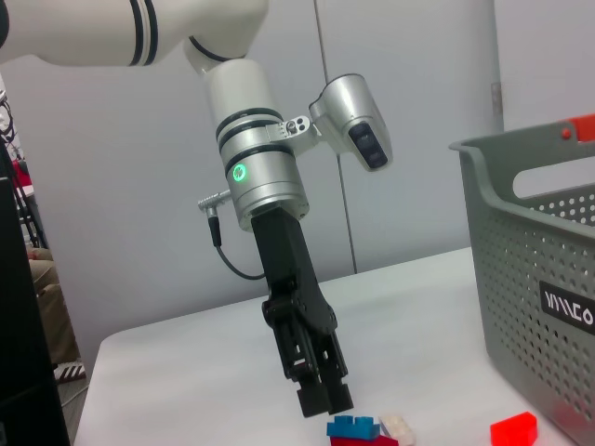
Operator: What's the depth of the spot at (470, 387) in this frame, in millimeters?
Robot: 472 millimeters
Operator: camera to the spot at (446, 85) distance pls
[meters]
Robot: 0.800 meters
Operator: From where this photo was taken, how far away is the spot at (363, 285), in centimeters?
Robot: 74.5 centimeters
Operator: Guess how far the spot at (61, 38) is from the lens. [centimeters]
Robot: 37.6 centimeters
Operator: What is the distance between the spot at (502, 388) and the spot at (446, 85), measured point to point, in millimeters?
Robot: 475 millimeters
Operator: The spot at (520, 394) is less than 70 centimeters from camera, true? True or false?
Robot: true
